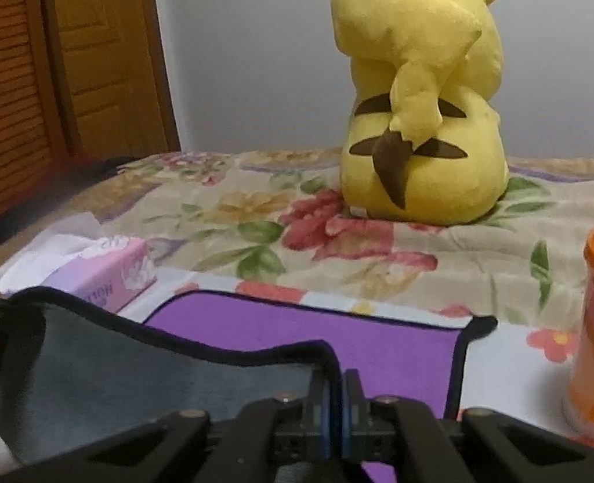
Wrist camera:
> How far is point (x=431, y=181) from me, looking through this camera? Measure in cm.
51.0 cm.
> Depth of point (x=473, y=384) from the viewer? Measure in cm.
27.0 cm.
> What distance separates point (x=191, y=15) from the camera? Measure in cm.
166.9 cm.
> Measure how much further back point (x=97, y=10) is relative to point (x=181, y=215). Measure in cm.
71.0 cm.
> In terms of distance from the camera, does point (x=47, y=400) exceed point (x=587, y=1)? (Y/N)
N.
